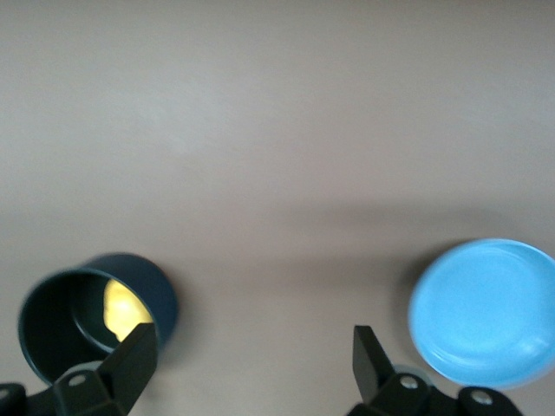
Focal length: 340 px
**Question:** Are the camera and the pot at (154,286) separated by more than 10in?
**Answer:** yes

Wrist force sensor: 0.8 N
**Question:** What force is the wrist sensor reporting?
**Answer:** 0.8 N

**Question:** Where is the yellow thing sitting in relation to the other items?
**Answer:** The yellow thing is inside the dark blue cup-like container on the left.

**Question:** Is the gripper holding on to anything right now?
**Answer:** No, its two black fingers are wide open with nothing between them.

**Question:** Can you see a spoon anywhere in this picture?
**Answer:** No, there isn't one.

